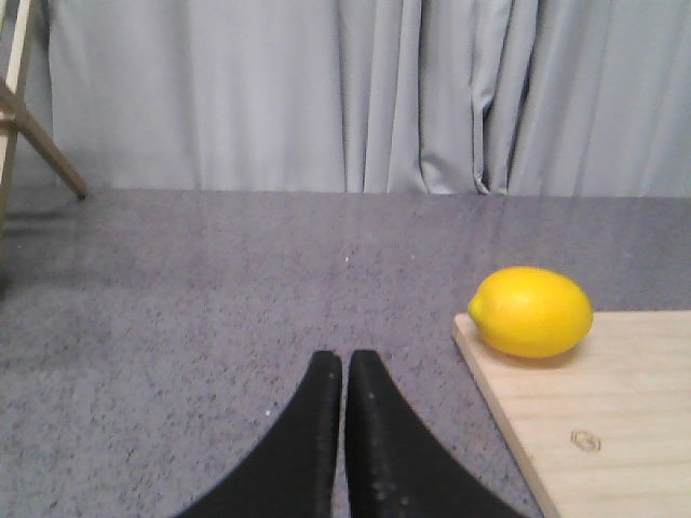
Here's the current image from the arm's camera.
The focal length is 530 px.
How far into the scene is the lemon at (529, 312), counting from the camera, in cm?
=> 36.0 cm.
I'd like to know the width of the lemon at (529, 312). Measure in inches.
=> 3.3 in.
